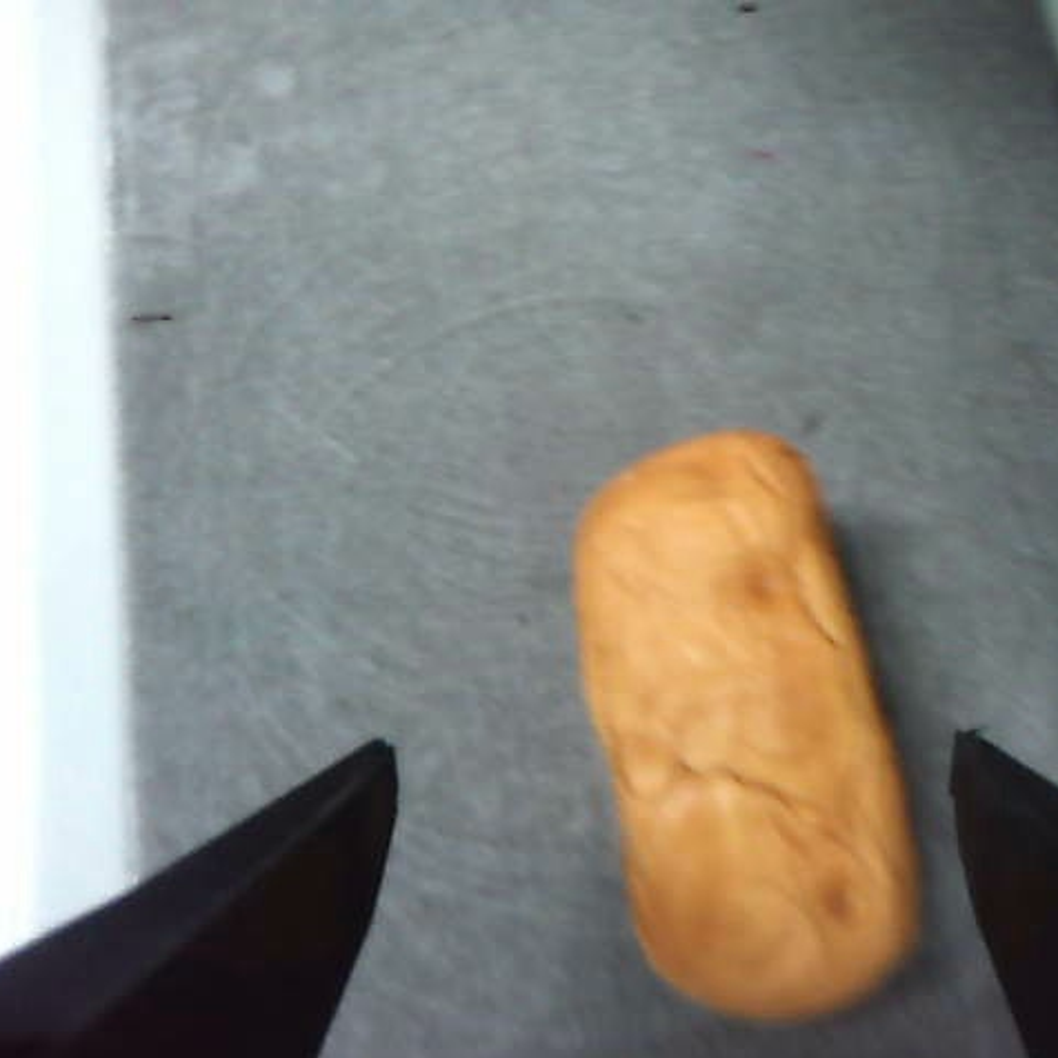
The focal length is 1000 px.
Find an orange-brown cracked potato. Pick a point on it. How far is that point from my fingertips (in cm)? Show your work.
Where the fingertips would meet: pixel (681, 770), depth ≈ 12.3 cm
Orange-brown cracked potato: pixel (772, 865), depth ≈ 14.7 cm
Ahead = object depth - fingertip depth = 14.7 - 12.3 = 2.4 cm
Right of the fingertips ≈ 1.3 cm
Down from the fingertips ≈ 1.9 cm
Total distance = √(ahead² + right² + down²) = √(2.4² + 1.3² + 1.9²) = 3.3 cm
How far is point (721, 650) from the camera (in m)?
0.153
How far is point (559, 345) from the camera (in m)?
0.221
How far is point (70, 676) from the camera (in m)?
0.195
